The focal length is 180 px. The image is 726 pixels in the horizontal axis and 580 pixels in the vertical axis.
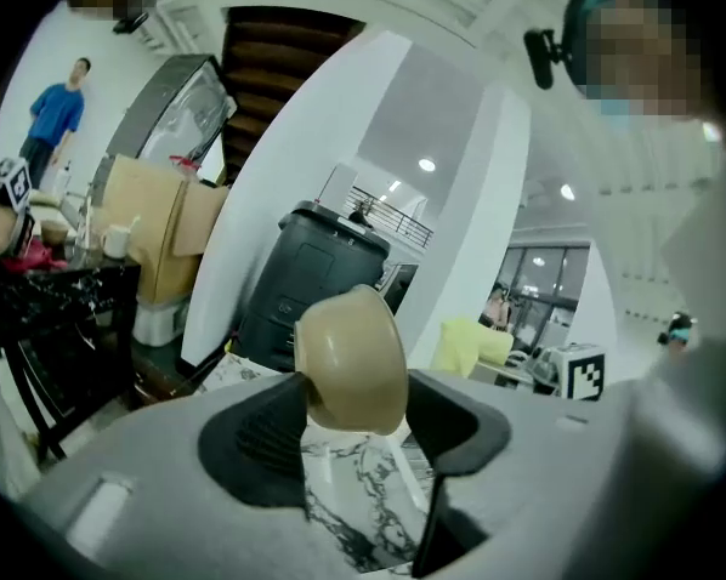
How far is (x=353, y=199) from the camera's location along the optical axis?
5368 millimetres

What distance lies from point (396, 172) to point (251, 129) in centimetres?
441.8

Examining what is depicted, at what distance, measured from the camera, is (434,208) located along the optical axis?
17.236 feet

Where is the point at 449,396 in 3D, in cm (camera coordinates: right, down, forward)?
(4.0, 5.0, 7.4)

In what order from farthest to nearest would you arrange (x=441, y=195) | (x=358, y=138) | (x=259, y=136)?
(x=441, y=195), (x=358, y=138), (x=259, y=136)

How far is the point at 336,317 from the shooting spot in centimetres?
11.0

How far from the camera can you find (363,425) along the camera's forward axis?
4.19 inches

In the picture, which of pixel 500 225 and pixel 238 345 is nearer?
pixel 500 225

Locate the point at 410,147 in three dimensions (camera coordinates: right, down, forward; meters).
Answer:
(1.313, -3.819, 4.064)

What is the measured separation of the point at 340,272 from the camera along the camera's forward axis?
0.834 metres

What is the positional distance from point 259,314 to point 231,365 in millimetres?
446

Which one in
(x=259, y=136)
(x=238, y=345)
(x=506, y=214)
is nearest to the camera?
(x=506, y=214)

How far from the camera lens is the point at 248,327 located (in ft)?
2.627

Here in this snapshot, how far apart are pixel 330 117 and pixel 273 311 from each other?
127.0 centimetres

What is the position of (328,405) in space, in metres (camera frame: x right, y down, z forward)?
(-0.022, 0.074, 0.105)

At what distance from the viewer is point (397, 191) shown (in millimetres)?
5237

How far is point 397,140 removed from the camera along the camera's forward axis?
3.903 meters

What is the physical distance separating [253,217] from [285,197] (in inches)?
13.93

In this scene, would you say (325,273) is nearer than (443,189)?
Yes

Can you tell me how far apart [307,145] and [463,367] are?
4.076ft

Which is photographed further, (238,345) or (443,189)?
(443,189)

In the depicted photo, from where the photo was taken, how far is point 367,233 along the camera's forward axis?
787 millimetres

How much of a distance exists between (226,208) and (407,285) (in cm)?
98.6
